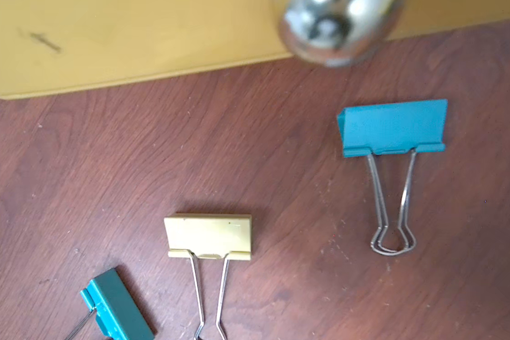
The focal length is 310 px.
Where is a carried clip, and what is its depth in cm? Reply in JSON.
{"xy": [122, 325], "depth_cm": 18.4}
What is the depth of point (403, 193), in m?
0.18
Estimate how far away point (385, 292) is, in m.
0.18
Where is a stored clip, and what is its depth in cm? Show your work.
Pixel: (398, 128)
Edge pixels: (391, 104), (405, 252)
Apparent span = √((405 − 391)² + (252 − 104)²) = 149 px
True span ≈ 8.0 cm
Depth = focal length × true span ÷ apparent span = 310 × 8.0 ÷ 149 = 16.6 cm
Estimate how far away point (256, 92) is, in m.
0.19
